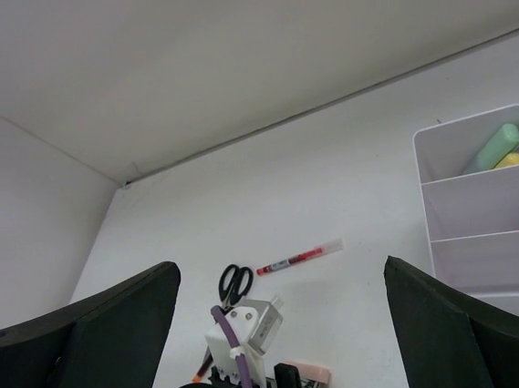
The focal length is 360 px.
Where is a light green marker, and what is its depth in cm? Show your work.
Position in the image: (492, 148)
Edges: (484, 144), (501, 159)
Apparent size = √((501 - 484)² + (159 - 144)²) = 23 px
True size ≈ 2.1 cm
Depth = focal length · true size / apparent size = 360 · 2.1 / 23 = 32.9 cm
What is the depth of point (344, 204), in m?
0.526
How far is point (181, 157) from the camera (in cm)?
87.8
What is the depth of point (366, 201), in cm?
50.7
